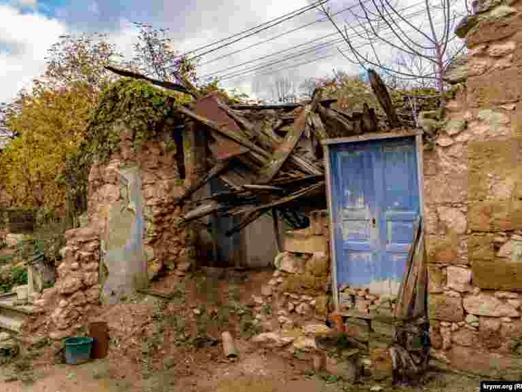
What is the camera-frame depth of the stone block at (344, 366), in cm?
510.2
